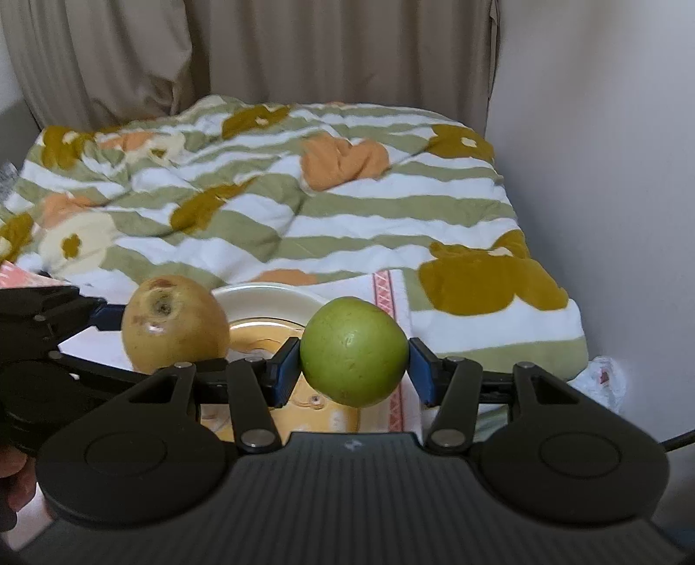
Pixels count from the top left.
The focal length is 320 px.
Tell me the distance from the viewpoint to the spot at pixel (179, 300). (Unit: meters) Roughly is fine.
0.16 m
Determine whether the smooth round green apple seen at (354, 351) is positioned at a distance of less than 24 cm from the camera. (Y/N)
Y
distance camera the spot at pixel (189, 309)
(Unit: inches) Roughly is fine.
6 in
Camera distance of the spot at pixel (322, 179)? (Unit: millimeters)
717 mm
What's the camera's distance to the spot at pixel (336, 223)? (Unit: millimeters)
656 mm
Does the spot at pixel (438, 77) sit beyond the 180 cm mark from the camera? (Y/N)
N
